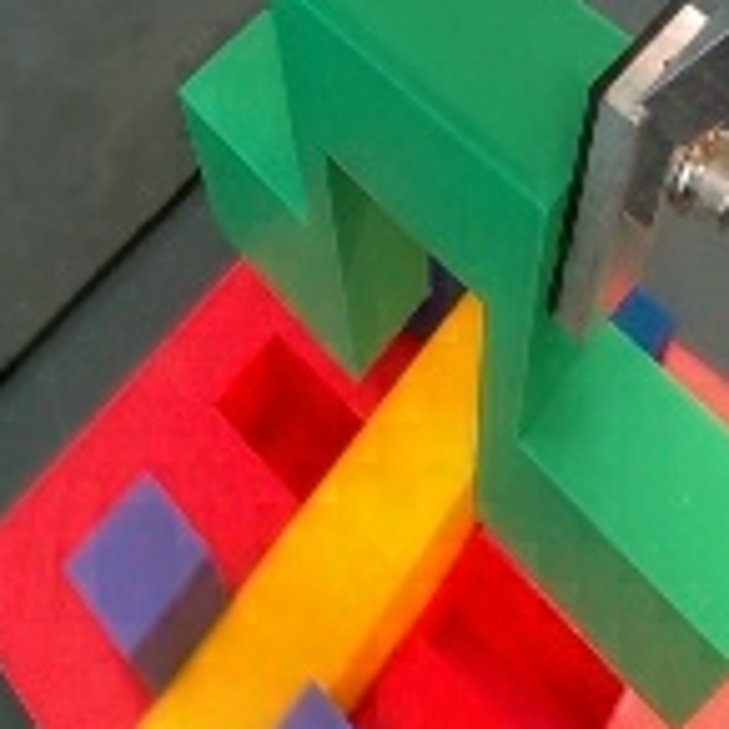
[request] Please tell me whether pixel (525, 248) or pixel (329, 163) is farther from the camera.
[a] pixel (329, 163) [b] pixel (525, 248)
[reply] [a] pixel (329, 163)
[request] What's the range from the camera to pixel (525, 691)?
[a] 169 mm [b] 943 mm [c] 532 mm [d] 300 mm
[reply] [d] 300 mm
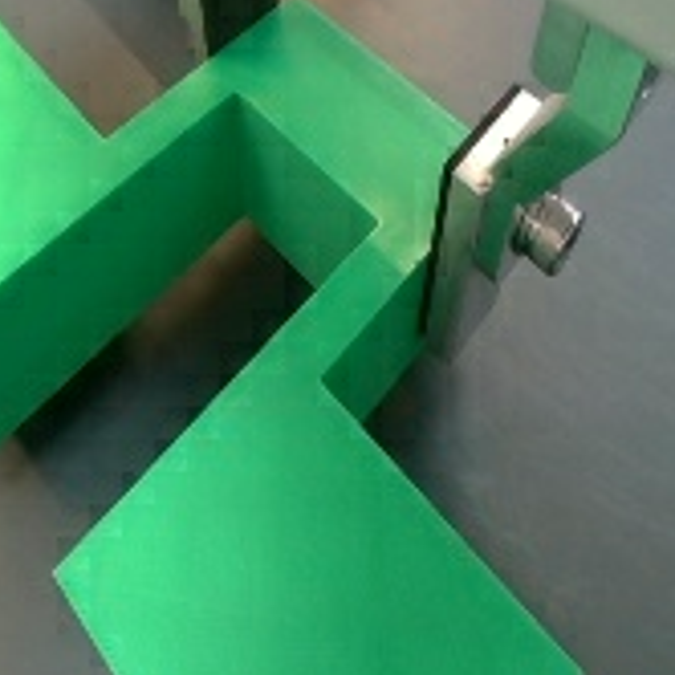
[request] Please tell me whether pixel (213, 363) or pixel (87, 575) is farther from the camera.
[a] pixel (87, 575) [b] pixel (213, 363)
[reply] [b] pixel (213, 363)
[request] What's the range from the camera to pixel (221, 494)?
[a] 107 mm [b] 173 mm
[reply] [a] 107 mm
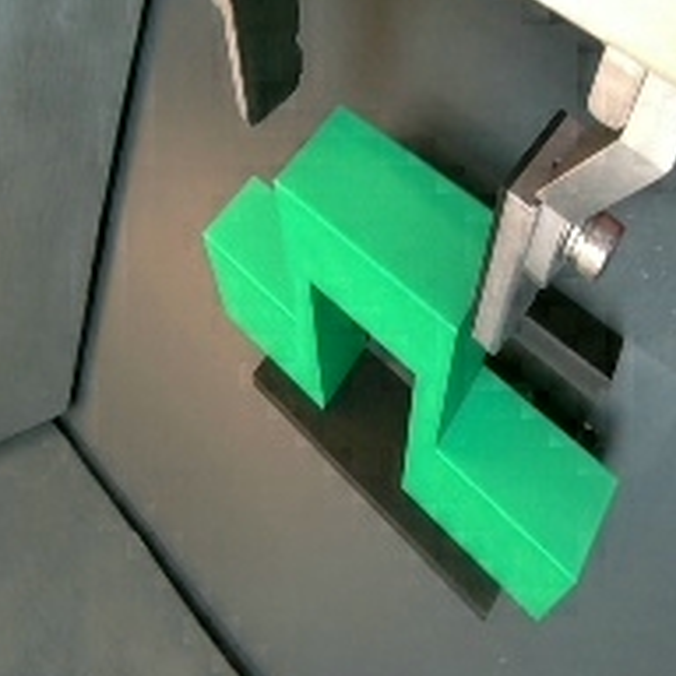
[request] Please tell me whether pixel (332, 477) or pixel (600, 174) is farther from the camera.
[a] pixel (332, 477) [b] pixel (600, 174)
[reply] [a] pixel (332, 477)
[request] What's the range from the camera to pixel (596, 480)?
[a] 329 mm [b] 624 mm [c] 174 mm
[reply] [c] 174 mm
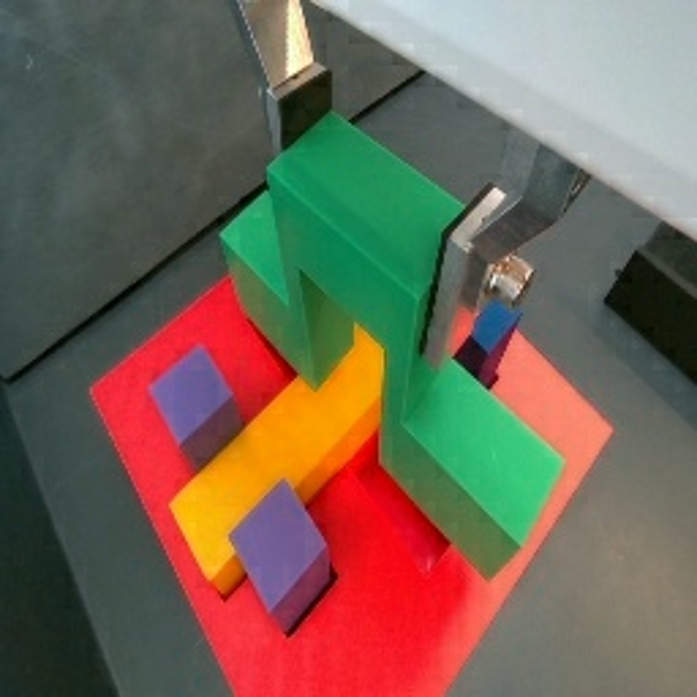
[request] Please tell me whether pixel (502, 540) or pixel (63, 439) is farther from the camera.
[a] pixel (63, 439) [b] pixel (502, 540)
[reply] [a] pixel (63, 439)
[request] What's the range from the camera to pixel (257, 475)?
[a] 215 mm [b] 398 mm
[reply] [a] 215 mm
